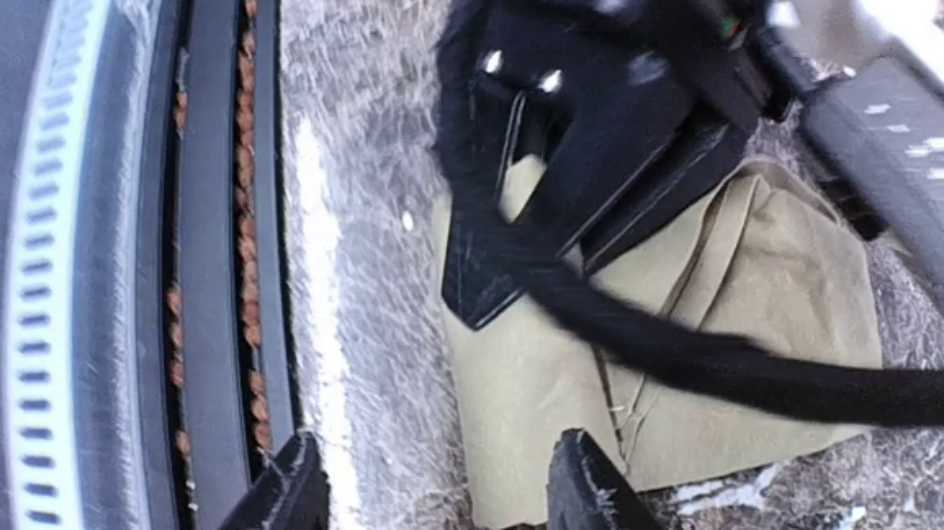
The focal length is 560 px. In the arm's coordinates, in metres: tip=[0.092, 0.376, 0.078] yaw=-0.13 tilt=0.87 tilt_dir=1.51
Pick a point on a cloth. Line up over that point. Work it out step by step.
Cloth: pixel (761, 262)
Where the gripper would land: (456, 465)
Offset right in the image ≈ 0.097 m
Offset up in the image ≈ 0.054 m
Image right, in the arm's axes = (cos(yaw), sin(yaw)) = (cos(-0.13), sin(-0.13)) = (0.992, -0.130)
Image up, in the arm's axes = (-sin(yaw), cos(yaw)) = (0.130, 0.992)
Move = offset right · image right + offset up · image up = 0.097 · (0.992, -0.130) + 0.054 · (0.130, 0.992) = (0.103, 0.041) m
Goal = tip + move = (0.092, 0.376) + (0.103, 0.041) = (0.195, 0.417) m
Length of the move = √(0.103² + 0.041²) = 0.111 m
Lined up before moving (within 0.02 m)? 0.111 ≥ 0.02, so no
